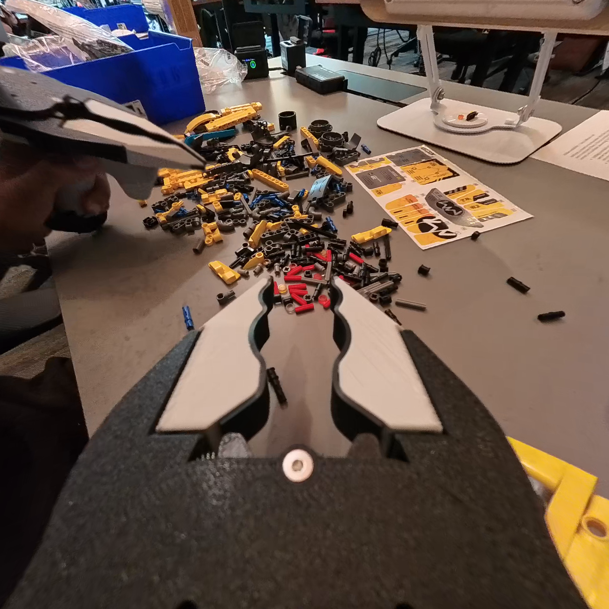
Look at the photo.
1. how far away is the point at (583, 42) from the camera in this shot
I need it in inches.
Approx. 96 in
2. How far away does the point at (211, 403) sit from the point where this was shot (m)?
Approx. 0.07 m
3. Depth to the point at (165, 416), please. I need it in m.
Approx. 0.07 m
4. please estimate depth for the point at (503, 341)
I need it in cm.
Approx. 18 cm
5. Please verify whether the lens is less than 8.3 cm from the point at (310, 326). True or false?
False
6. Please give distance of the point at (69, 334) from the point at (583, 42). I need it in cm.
Approx. 444 cm
